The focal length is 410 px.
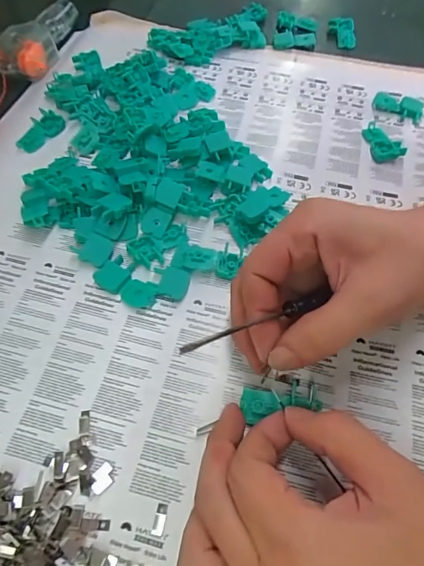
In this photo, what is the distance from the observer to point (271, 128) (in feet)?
1.18

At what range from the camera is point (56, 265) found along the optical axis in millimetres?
279

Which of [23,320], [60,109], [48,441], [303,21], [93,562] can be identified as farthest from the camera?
[303,21]

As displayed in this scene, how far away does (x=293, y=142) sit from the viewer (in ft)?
1.14

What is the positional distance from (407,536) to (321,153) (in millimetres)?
278

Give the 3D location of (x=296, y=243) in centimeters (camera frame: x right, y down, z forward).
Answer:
(4.2, -2.0, 20.6)

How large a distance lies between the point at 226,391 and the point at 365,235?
11.5 cm

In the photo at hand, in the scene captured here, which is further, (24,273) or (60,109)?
(60,109)

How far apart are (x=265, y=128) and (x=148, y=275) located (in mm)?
177

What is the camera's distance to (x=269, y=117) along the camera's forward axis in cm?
36.7

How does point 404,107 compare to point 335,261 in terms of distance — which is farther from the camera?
point 404,107

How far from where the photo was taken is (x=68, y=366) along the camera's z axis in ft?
0.80

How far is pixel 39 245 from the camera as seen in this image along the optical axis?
0.944ft

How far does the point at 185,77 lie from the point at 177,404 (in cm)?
29.8

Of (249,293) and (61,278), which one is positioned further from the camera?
(61,278)

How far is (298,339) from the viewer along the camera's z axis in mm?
203

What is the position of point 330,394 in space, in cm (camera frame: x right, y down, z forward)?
(6.9, 6.5, 23.8)

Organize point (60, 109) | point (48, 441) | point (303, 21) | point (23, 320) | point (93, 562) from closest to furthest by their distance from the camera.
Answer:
point (93, 562) → point (48, 441) → point (23, 320) → point (60, 109) → point (303, 21)

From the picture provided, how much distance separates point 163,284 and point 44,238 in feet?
0.32

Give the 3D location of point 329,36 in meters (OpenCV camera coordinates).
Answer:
(0.124, -0.261, 0.434)

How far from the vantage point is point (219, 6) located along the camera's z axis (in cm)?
49.1

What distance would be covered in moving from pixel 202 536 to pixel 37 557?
0.08 m

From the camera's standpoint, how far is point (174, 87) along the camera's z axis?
1.234 ft
